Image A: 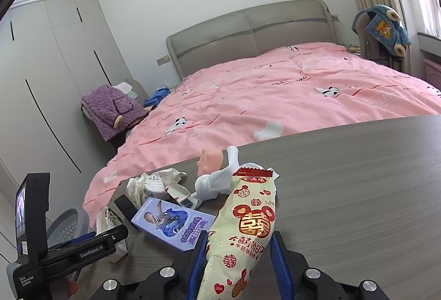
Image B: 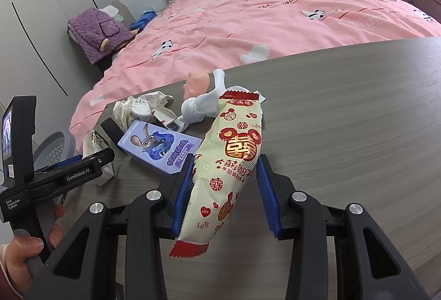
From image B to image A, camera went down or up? up
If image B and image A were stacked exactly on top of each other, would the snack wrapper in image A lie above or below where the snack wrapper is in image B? below
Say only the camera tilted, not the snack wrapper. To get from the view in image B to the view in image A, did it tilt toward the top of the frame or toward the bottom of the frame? toward the top of the frame
